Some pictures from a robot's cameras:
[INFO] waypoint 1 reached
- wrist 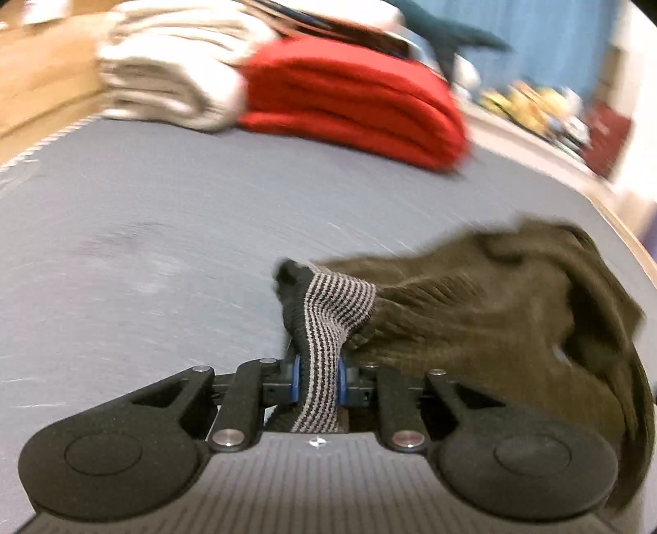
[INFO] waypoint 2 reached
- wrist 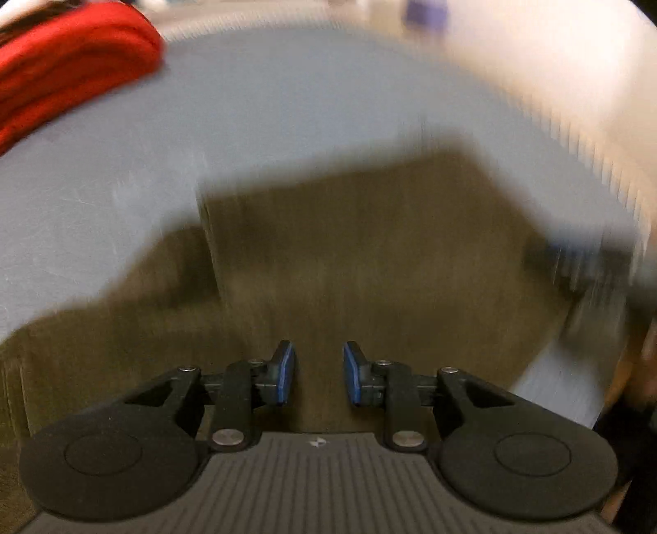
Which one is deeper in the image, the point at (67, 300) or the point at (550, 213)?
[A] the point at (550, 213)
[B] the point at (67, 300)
[A] the point at (550, 213)
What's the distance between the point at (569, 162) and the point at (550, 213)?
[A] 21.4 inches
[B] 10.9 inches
[B] 10.9 inches
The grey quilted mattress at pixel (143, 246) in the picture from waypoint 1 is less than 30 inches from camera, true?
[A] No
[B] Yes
[B] Yes
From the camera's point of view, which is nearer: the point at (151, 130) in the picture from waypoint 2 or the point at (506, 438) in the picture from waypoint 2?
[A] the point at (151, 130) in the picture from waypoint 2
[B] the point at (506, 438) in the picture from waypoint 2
[B] the point at (506, 438) in the picture from waypoint 2
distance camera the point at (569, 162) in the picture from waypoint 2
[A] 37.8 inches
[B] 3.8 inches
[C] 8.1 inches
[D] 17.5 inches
[D] 17.5 inches
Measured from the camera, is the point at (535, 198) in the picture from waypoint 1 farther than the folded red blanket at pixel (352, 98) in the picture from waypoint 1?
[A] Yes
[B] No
[A] Yes
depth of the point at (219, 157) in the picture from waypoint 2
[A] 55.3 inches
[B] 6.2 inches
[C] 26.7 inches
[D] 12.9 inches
[D] 12.9 inches
